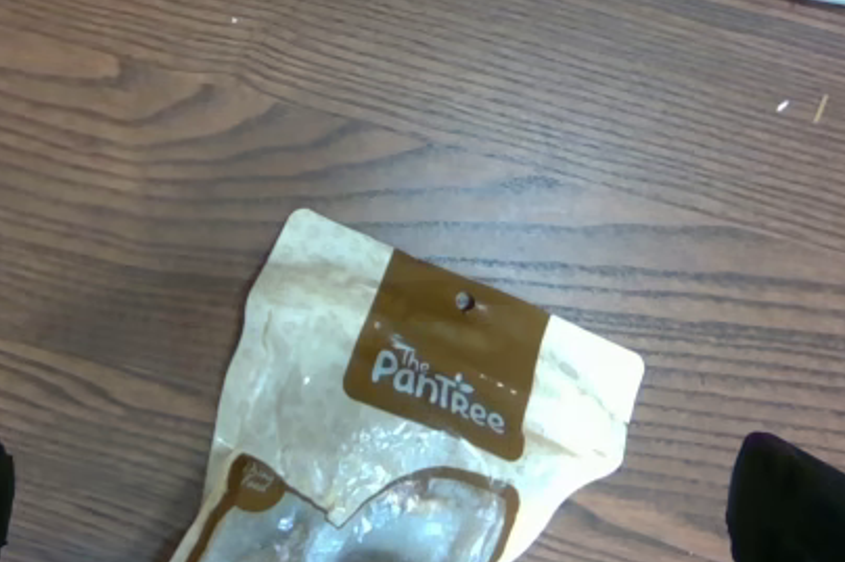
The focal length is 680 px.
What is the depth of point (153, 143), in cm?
28.2
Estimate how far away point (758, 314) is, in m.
0.284
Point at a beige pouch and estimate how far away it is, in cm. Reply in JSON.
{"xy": [427, 406], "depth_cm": 24.7}
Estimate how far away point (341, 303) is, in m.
0.260
